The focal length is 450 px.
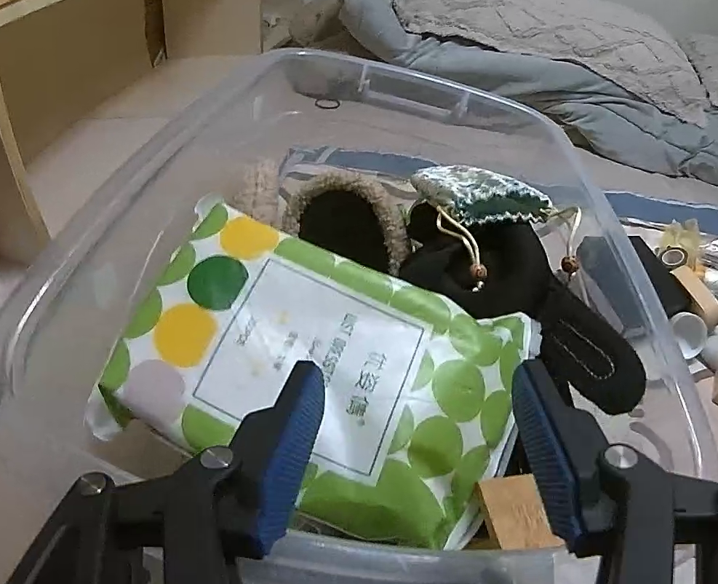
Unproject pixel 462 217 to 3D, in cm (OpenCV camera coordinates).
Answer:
(6.7, -4.8, 28.2)

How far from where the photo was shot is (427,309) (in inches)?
7.30

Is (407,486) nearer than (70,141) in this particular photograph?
Yes

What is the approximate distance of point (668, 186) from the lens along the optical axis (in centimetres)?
67.3

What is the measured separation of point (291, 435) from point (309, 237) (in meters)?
0.29

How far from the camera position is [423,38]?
714 mm

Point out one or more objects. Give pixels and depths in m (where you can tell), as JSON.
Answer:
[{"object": "green pouch", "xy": [477, 195], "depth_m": 0.282}, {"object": "green-dotted tissue pack", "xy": [310, 341], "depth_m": 0.170}, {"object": "clear plastic bin", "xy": [558, 141]}]

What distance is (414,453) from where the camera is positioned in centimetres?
15.3

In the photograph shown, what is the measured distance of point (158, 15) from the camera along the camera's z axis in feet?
2.63

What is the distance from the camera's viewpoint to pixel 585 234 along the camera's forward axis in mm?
248

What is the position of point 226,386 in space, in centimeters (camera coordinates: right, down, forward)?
(-4.9, 3.5, 15.7)

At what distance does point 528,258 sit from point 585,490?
20.7cm

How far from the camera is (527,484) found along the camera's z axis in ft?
0.53

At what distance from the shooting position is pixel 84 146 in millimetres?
582

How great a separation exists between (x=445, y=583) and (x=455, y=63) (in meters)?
0.78

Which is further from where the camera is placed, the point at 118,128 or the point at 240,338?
the point at 118,128

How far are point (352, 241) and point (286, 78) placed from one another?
0.15m

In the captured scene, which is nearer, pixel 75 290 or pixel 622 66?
pixel 75 290
